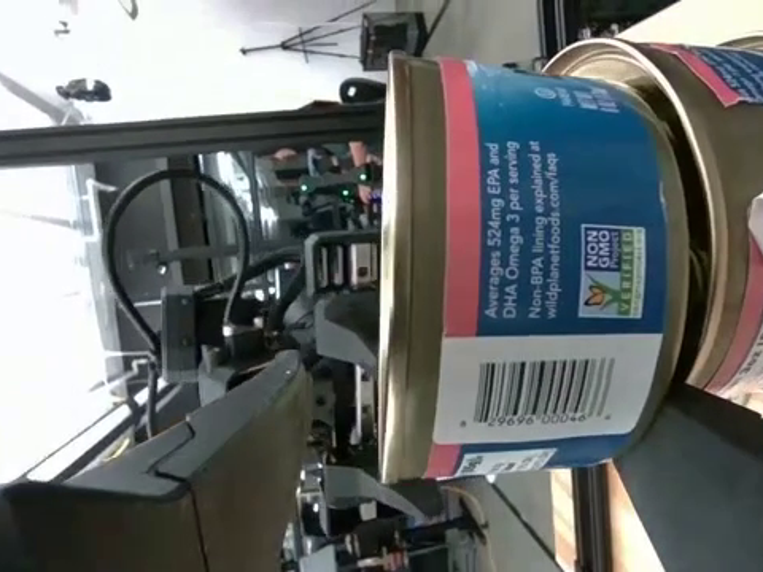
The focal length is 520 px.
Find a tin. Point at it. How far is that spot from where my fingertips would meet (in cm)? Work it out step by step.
Where the fingertips would meet: at (455, 381), depth ≈ 11.0 cm
Tin: at (534, 232), depth ≈ 7.3 cm
Forward = object depth - fingertip depth = 7.3 - 11.0 = -3.7 cm
Right of the fingertips ≈ 0.8 cm
Down from the fingertips ≈ -2.7 cm
Straight-line distance = √(forward² + right² + down²) = √((-3.7)² + 0.8² + (-2.7)²) = 4.6 cm
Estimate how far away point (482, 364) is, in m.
0.077
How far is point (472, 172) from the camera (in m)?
0.073
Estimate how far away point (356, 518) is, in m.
0.313
